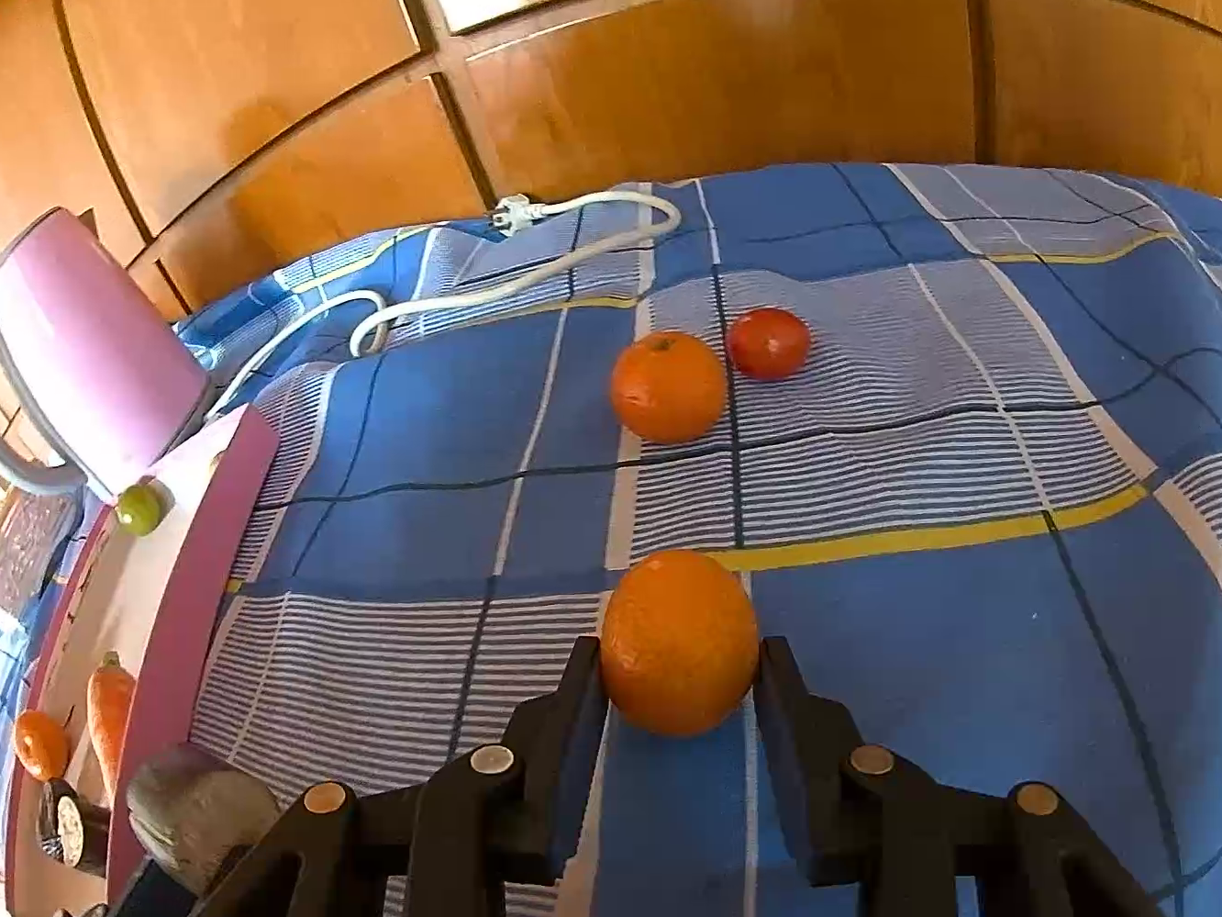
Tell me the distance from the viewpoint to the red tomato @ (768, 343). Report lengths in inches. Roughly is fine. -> 8 in
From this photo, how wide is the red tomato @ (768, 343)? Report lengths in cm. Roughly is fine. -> 3 cm
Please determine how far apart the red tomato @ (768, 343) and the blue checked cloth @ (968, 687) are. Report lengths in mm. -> 132 mm
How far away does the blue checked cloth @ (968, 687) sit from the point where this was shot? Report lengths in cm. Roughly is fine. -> 12 cm
